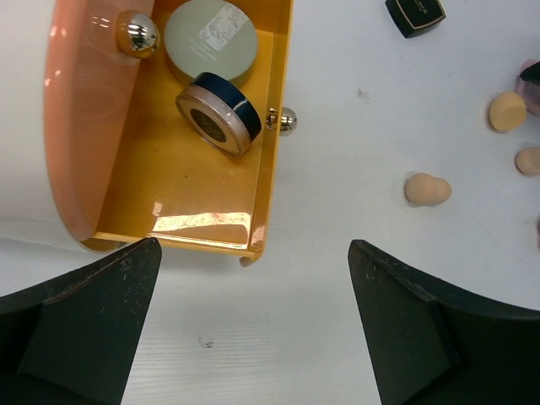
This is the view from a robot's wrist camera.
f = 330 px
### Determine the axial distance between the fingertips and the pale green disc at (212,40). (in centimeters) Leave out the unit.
19.0

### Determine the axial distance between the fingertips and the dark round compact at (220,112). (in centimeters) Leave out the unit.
10.8

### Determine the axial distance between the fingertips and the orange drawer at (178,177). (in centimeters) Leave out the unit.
10.8

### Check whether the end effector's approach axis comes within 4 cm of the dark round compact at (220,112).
Yes.

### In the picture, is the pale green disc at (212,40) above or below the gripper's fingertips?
Above.

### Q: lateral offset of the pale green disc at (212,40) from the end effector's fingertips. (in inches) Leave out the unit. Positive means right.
-1.6

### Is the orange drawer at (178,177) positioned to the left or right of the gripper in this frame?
left

